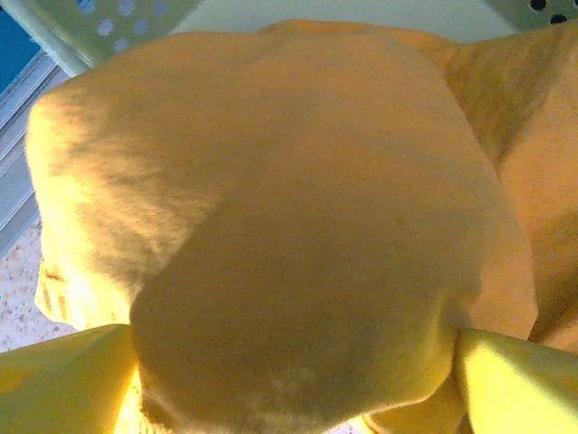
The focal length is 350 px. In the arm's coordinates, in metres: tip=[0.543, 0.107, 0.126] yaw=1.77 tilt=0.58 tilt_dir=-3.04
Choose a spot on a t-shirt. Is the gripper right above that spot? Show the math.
T-shirt: at (290, 208)
Going straight down, the gripper lands at: (293, 345)
Error right in the image: about -0.001 m
Error up in the image: about 0.036 m
Image right, in the arm's axes = (cos(yaw), sin(yaw)) = (cos(1.77), sin(1.77)) = (-0.198, 0.980)
Image up, in the arm's axes = (-sin(yaw), cos(yaw)) = (-0.980, -0.198)
Move = error right * image right + error up * image up = -0.001 * (-0.198, 0.980) + 0.036 * (-0.980, -0.198) = (-0.035, -0.008) m
Target = tip + move = (0.543, 0.107) + (-0.035, -0.008) = (0.508, 0.099) m
Distance to move = sqrt((-0.035)^2 + (-0.008)^2) = 0.036 m
Lined up (within 0.02 m)? 0.036 >= 0.02, so no
